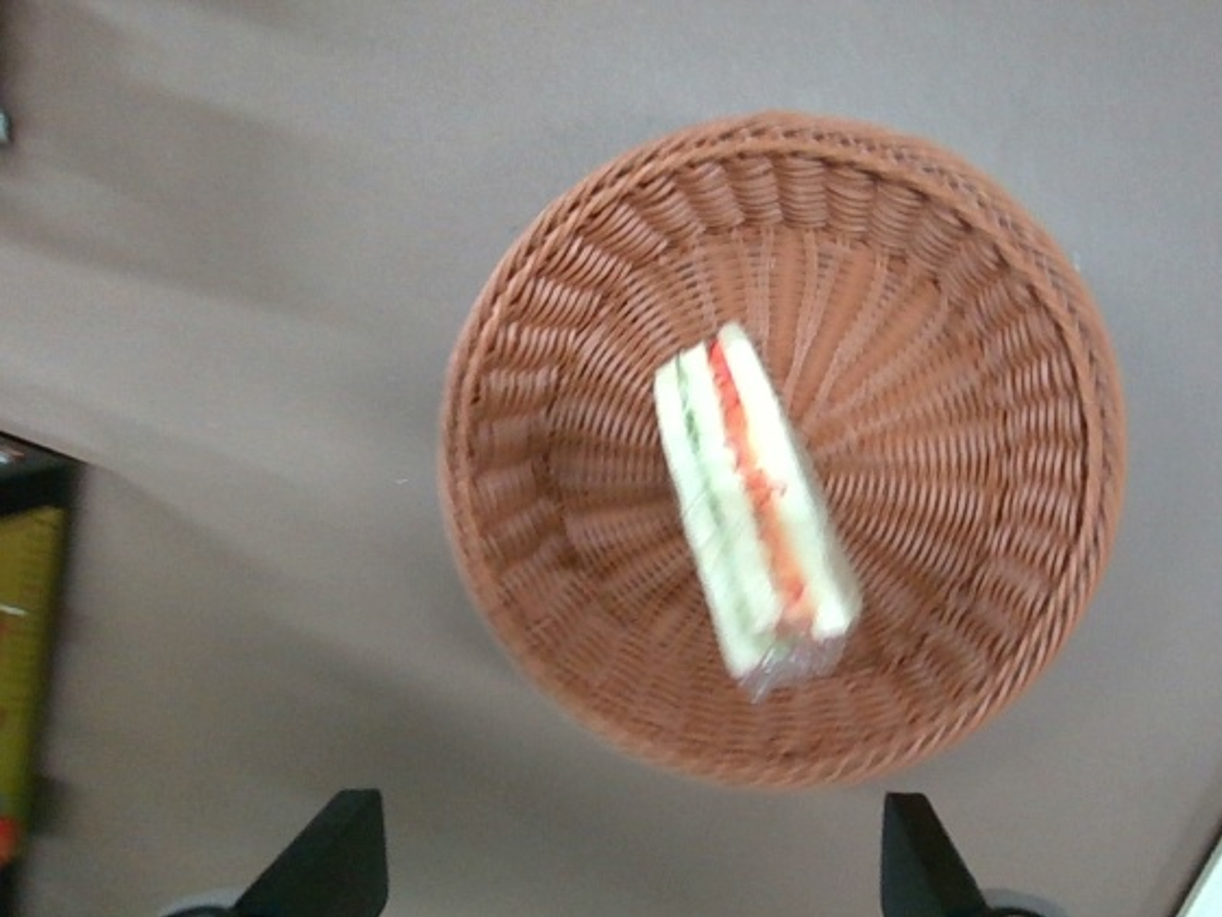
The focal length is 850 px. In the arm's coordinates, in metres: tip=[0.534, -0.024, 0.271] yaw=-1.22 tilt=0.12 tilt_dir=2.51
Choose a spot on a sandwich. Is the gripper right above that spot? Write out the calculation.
Sandwich: at (750, 510)
Spot straight below the gripper: (711, 574)
Gap right in the picture: about 0.014 m
Gap up in the picture: about 0.021 m
Picture right, in the arm's axes = (cos(yaw), sin(yaw)) = (cos(-1.22), sin(-1.22)) = (0.344, -0.939)
Picture up, in the arm's axes = (-sin(yaw), cos(yaw)) = (0.939, 0.344)
Move = gap right * picture right + gap up * picture up = 0.014 * (0.344, -0.939) + 0.021 * (0.939, 0.344) = (0.025, -0.006) m
New position = tip + move = (0.534, -0.024) + (0.025, -0.006) = (0.559, -0.030) m
Distance to move = sqrt(0.025^2 + (-0.006)^2) = 0.026 m
Lined up (within 0.02 m)? 0.026 >= 0.02, so no
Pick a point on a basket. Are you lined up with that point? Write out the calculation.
Basket: at (959, 306)
Spot straight below the gripper: (711, 574)
Gap right in the picture: about 0.104 m
Gap up in the picture: about 0.099 m
Picture right, in the arm's axes = (cos(yaw), sin(yaw)) = (cos(-1.22), sin(-1.22)) = (0.344, -0.939)
Picture up, in the arm's axes = (-sin(yaw), cos(yaw)) = (0.939, 0.344)
Move = gap right * picture right + gap up * picture up = 0.104 * (0.344, -0.939) + 0.099 * (0.939, 0.344) = (0.129, -0.064) m
New position = tip + move = (0.534, -0.024) + (0.129, -0.064) = (0.663, -0.088) m
Distance to move = sqrt(0.129^2 + (-0.064)^2) = 0.144 m
Lined up (within 0.02 m)? 0.144 >= 0.02, so no
